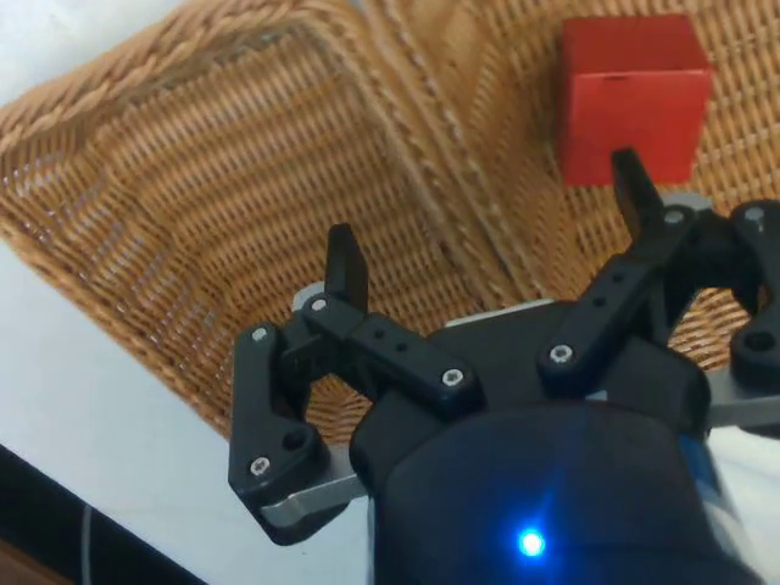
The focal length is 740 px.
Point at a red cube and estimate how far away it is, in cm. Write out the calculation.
Position in the image: (631, 94)
Edge pixels: (562, 101), (708, 101)
Apparent span = 708 − 562 = 146 px
True span ≈ 5.2 cm
Distance from the camera = focal length × true span ÷ apparent span = 740 × 5.2 ÷ 146 = 26.4 cm
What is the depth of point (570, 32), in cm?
29.8
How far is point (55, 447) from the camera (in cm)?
57.2
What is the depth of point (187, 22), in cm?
26.6
